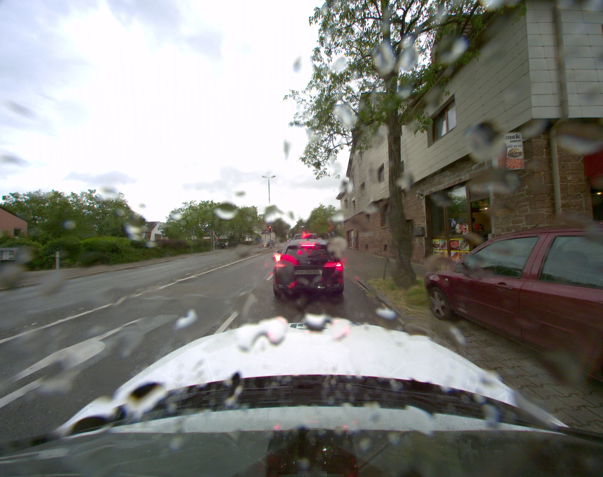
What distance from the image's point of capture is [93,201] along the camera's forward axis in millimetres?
48517

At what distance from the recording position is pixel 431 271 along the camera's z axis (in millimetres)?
4075

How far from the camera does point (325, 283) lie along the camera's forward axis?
5444mm

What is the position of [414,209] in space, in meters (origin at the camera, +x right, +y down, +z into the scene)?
(5.18, -1.29, 10.71)

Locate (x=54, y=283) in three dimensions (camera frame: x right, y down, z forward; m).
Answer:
(-11.54, 2.08, 10.34)

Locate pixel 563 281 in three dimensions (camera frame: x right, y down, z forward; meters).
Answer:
(2.42, 0.41, 2.12)

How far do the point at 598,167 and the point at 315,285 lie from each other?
684 centimetres

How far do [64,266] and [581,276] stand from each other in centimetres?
2430

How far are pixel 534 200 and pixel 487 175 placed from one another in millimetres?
1504

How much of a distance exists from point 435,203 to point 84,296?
1255cm

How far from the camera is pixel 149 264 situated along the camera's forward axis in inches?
672

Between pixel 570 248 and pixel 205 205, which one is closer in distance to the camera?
pixel 570 248

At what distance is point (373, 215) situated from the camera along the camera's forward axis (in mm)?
16449

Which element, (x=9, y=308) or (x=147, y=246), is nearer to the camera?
(x=9, y=308)

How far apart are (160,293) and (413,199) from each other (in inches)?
424

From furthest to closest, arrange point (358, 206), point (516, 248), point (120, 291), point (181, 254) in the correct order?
point (181, 254), point (358, 206), point (120, 291), point (516, 248)

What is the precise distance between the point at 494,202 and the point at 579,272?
4967mm

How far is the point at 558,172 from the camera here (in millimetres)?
5292

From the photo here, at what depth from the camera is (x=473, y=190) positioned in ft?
23.7

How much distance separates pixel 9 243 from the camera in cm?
1888

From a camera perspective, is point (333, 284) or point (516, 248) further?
point (333, 284)

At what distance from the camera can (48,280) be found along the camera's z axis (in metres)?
10.5

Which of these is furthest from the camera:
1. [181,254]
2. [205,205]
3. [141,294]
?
[205,205]
